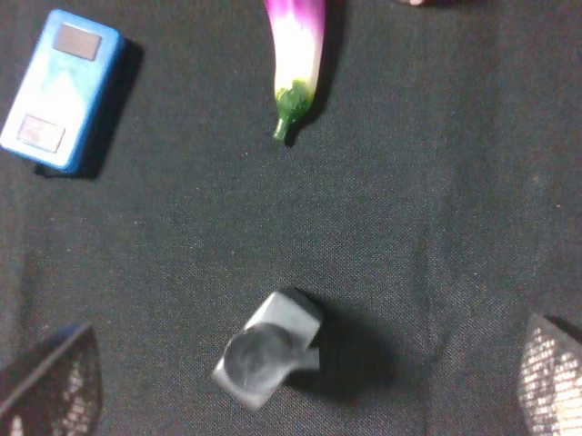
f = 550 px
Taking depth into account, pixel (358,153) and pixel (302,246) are 8.2 cm apart.
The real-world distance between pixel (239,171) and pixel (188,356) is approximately 14.3 cm.
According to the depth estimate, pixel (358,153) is 41.4 cm from the camera.
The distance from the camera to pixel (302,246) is 40.9 cm.
